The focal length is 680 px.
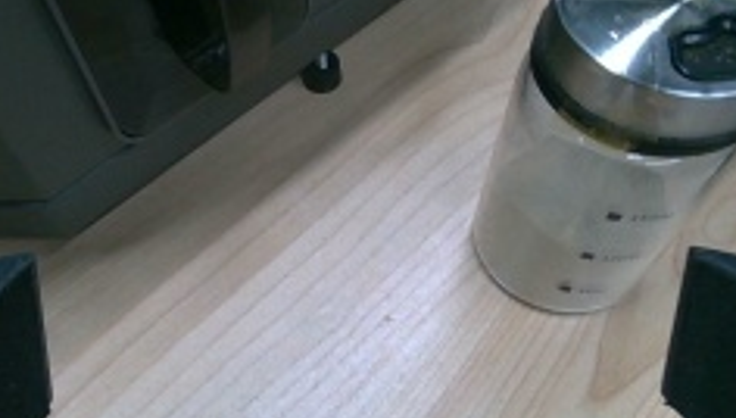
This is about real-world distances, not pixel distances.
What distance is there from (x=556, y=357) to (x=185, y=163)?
137 mm

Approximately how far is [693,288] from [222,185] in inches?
6.57

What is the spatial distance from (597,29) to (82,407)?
0.163m

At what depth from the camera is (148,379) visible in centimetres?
19.1

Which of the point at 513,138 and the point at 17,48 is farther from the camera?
the point at 513,138

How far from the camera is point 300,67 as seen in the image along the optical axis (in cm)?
24.2

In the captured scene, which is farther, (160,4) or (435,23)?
(435,23)

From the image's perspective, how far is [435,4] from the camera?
0.286 m

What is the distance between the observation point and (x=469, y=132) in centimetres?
24.9

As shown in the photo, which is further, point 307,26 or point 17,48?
point 307,26

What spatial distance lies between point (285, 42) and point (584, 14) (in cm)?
10.6

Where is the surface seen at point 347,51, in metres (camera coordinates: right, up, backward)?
(-0.009, 0.062, -0.270)

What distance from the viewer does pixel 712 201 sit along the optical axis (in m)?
0.236

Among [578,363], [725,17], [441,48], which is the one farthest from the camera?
[441,48]

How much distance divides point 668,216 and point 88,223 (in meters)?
0.159

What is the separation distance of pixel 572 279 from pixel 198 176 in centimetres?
12.6

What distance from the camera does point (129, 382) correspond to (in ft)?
0.625

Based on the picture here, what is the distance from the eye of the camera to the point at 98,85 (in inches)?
6.63

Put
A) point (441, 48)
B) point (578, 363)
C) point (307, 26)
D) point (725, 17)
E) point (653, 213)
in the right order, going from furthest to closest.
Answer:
point (441, 48), point (307, 26), point (578, 363), point (653, 213), point (725, 17)

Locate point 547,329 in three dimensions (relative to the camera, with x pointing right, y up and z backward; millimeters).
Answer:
(53, -36, -208)

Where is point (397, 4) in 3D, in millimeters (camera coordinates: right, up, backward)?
(11, 84, -285)

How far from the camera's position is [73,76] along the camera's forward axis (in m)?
0.165

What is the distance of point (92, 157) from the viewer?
186mm
